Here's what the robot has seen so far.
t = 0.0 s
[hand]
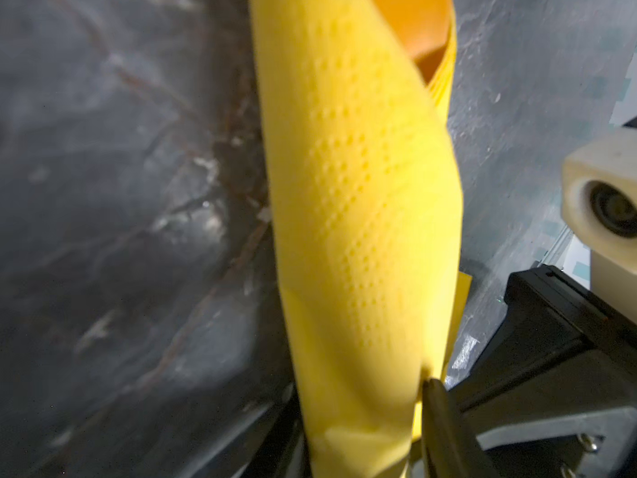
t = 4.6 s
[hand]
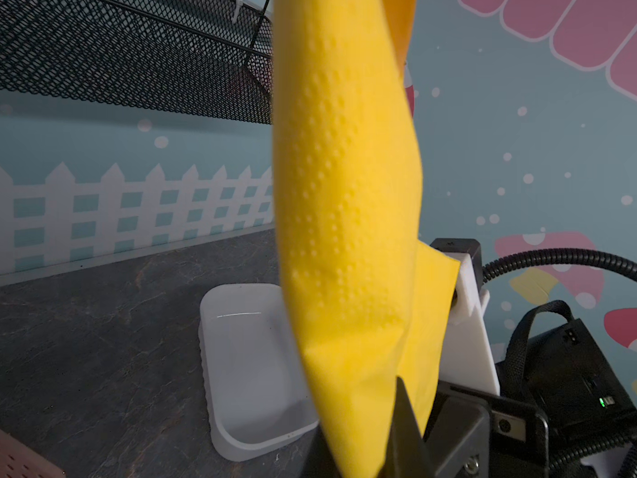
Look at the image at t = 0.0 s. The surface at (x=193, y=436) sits 77 millimetres from the camera.
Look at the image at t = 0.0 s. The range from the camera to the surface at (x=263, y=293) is 74 millimetres.
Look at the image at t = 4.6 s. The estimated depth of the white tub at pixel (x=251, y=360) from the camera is 539 millimetres.
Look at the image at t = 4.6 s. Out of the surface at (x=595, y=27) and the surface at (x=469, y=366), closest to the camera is the surface at (x=469, y=366).
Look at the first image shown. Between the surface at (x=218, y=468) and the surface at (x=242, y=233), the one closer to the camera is the surface at (x=242, y=233).
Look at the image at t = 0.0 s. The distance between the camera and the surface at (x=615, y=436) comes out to 89 millimetres.
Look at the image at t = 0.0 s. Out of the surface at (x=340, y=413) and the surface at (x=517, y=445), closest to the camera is the surface at (x=340, y=413).
